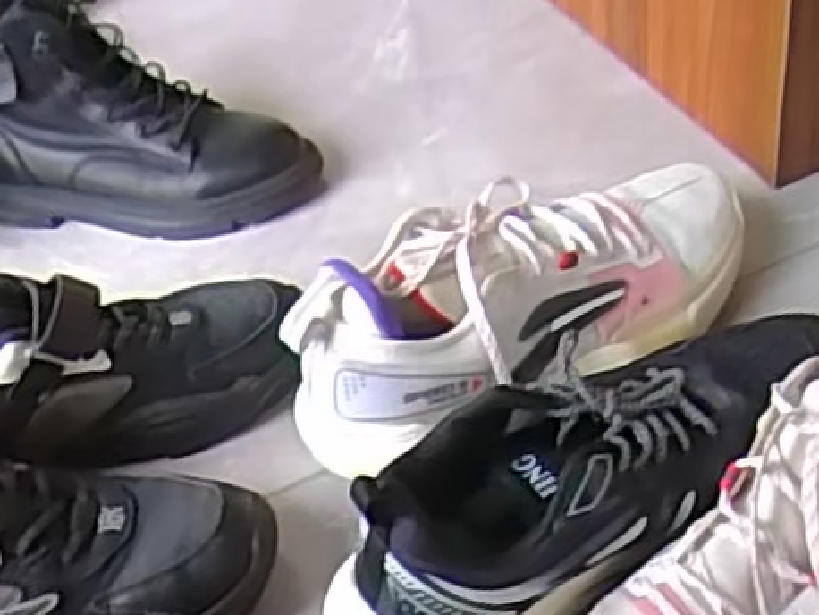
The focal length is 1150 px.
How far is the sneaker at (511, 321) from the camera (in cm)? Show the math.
Edge pixels: (294, 400), (740, 204)
Actual span across the line of sight ≈ 27.3 cm
Span in the image = √((740 - 294)² + (400 - 204)²) = 487 px
Depth = focal length · actual span / span in the image = 1150 · 27.3 / 487 = 64.5 cm
